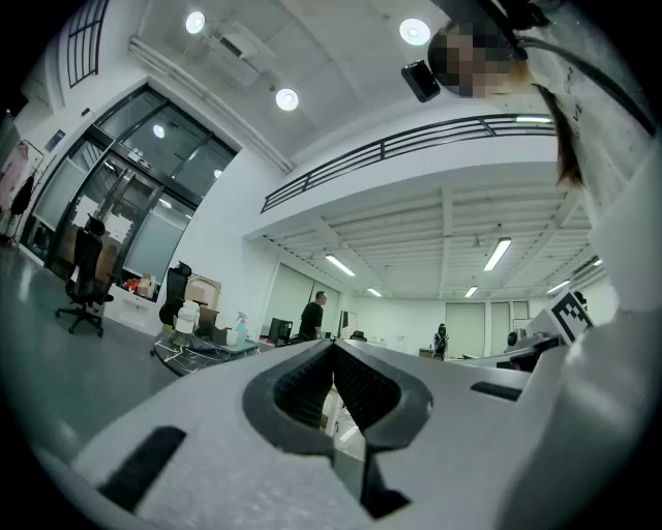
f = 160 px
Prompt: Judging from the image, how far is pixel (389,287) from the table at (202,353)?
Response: About 5.60 meters.

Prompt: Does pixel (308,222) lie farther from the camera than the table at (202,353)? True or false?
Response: True.

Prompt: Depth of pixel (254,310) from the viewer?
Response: About 3.53 meters.

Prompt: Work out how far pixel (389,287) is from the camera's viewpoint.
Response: About 5.42 meters.

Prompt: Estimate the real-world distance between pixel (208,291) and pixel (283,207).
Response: About 2.26 meters.

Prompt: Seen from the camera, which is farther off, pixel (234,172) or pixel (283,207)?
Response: Pixel (234,172).

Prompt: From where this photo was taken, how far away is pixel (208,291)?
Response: About 2.65 meters.

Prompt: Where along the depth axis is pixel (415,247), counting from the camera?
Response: About 2.93 meters.

